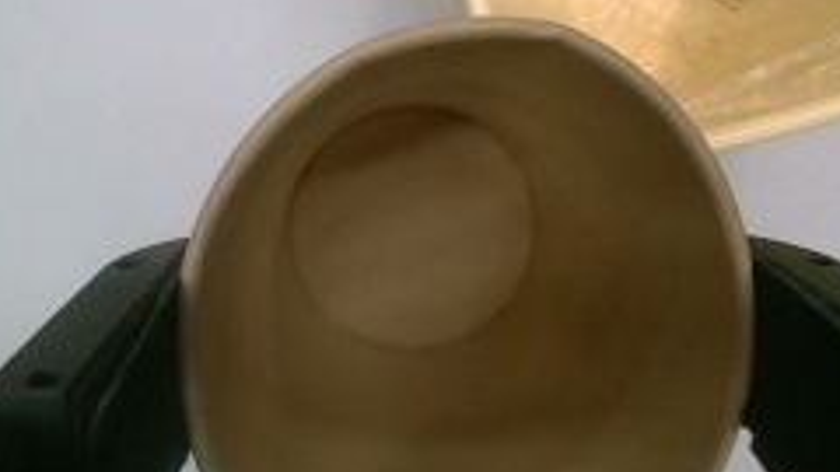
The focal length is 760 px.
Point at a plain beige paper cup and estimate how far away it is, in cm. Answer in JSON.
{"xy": [467, 288], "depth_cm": 16.2}
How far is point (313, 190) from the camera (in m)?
0.158
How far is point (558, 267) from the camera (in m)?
0.144
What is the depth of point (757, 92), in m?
0.268
